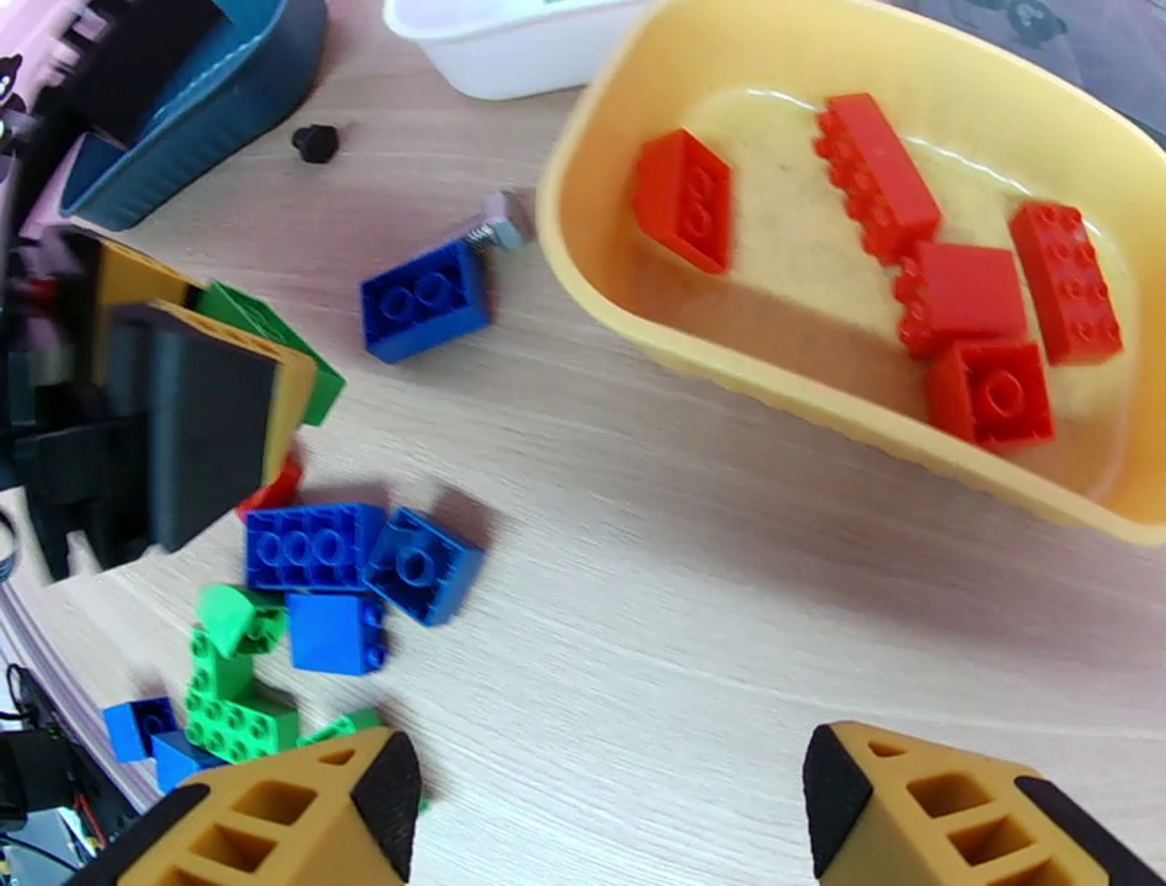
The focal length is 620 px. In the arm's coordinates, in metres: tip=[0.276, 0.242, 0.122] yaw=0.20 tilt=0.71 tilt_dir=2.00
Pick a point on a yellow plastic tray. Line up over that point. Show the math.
Yellow plastic tray: pixel (792, 330)
Where the gripper would land: (675, 670)
Error right in the picture ≈ 0.046 m
Error up in the picture ≈ 0.117 m
Picture right, in the arm's axes = (cos(yaw), sin(yaw)) = (cos(0.20), sin(0.20)) = (0.980, 0.199)
Picture up, in the arm's axes = (-sin(yaw), cos(yaw)) = (-0.199, 0.980)
Move = error right × picture right + error up × picture up = 0.046 × (0.980, 0.199) + 0.117 × (-0.199, 0.980) = (0.022, 0.124) m
Target = tip + move = (0.276, 0.242) + (0.022, 0.124) = (0.298, 0.366) m
Length of the move = √(0.022² + 0.124²) = 0.126 m
Lined up before moving (within 0.02 m)? 0.126 ≥ 0.02, so no
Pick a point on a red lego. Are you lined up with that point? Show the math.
Red lego: pixel (1066, 284)
Where the gripper would land: (675, 670)
Error right in the picture ≈ 0.156 m
Error up in the picture ≈ 0.125 m
Picture right, in the arm's axes = (cos(yaw), sin(yaw)) = (cos(0.20), sin(0.20)) = (0.980, 0.199)
Picture up, in the arm's axes = (-sin(yaw), cos(yaw)) = (-0.199, 0.980)
Move = error right × picture right + error up × picture up = 0.156 × (0.980, 0.199) + 0.125 × (-0.199, 0.980) = (0.128, 0.154) m
Target = tip + move = (0.276, 0.242) + (0.128, 0.154) = (0.404, 0.396) m
Length of the move = √(0.128² + 0.154²) = 0.200 m
Lined up (within 0.02 m)? 0.200 ≥ 0.02, so no
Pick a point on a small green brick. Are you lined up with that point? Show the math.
Small green brick: pixel (245, 622)
Where the gripper would land: (675, 670)
Error right in the picture ≈ -0.165 m
Error up in the picture ≈ 0.009 m
Picture right, in the arm's axes = (cos(yaw), sin(yaw)) = (cos(0.20), sin(0.20)) = (0.980, 0.199)
Picture up, in the arm's axes = (-sin(yaw), cos(yaw)) = (-0.199, 0.980)
Move = error right × picture right + error up × picture up = -0.165 × (0.980, 0.199) + 0.009 × (-0.199, 0.980) = (-0.163, -0.024) m
Target = tip + move = (0.276, 0.242) + (-0.163, -0.024) = (0.113, 0.218) m
Length of the move = √((-0.163)² + (-0.024)²) = 0.165 m
Lined up (within 0.02 m)? 0.165 ≥ 0.02, so no
